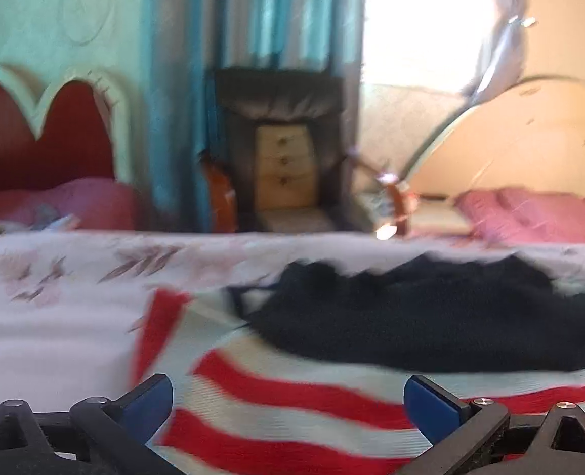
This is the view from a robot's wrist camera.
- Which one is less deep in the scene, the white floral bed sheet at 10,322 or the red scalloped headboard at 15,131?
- The white floral bed sheet
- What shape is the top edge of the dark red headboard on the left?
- Its top edge is scalloped, with rounded curves.
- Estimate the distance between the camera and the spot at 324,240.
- 1.1 ft
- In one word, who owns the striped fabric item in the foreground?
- Unknown
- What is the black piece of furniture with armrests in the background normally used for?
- It is normally used for sitting on.
